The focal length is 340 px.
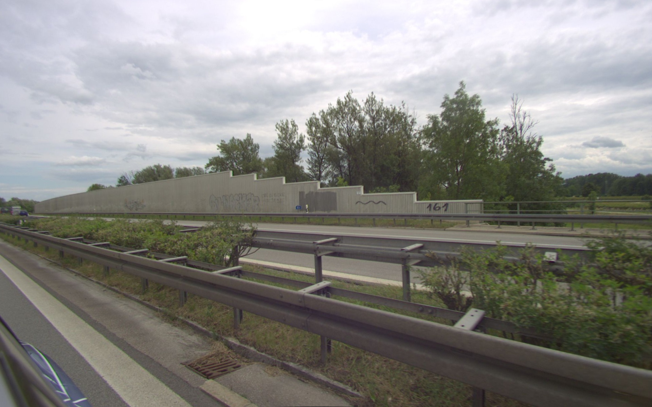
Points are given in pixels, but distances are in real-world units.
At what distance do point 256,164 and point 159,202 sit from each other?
3235 centimetres

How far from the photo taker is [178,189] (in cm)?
3900

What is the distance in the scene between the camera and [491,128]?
24076mm

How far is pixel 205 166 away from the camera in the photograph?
241 feet

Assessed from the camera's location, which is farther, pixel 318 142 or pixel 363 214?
pixel 318 142

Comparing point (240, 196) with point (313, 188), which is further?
point (240, 196)

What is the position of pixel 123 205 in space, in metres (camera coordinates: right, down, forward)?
(-29.67, 0.43, 50.97)

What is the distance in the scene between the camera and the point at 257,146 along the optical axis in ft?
255

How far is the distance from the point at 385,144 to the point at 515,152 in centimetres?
2116

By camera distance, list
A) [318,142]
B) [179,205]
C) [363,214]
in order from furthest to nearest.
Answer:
[318,142], [179,205], [363,214]

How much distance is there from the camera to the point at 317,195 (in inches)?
975

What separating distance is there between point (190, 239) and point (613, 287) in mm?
7197

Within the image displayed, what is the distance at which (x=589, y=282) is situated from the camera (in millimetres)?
2272

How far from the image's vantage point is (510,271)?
2771 mm

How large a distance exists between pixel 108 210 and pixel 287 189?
43.2 metres

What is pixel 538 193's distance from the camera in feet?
108

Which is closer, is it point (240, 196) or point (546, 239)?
point (546, 239)

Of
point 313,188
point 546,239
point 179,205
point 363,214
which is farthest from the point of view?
point 179,205

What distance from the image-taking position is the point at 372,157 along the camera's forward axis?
50348 mm

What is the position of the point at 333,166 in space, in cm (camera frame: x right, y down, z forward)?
(203, -567, 5523)

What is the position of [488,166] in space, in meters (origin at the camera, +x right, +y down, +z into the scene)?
(12.36, -2.54, 24.92)

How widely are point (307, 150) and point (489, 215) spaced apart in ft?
161

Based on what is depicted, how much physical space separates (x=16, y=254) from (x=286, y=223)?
603 inches
